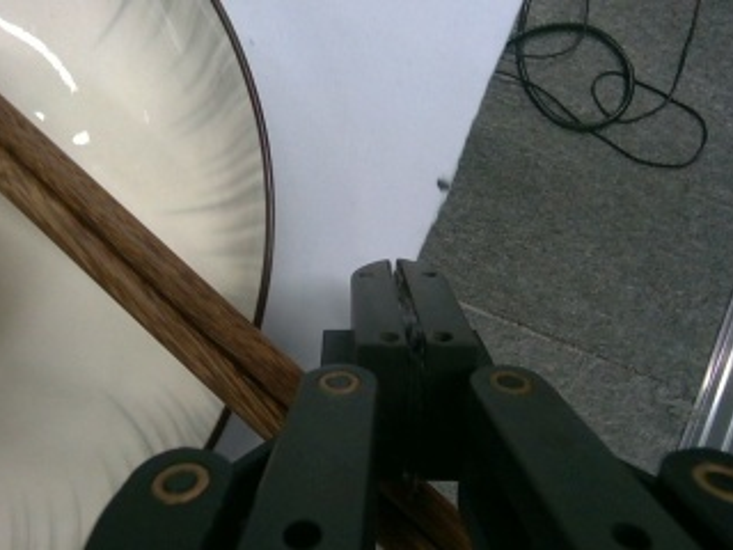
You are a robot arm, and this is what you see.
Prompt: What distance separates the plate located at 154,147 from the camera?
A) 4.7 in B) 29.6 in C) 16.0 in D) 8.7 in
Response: A)

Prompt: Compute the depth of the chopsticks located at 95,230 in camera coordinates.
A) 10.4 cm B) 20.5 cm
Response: A)

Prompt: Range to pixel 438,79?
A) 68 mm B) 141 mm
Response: B)

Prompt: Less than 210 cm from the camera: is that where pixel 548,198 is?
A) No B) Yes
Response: B)

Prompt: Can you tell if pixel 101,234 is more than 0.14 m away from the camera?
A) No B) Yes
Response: A)

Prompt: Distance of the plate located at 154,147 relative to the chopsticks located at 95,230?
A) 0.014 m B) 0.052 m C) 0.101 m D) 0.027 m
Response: D)

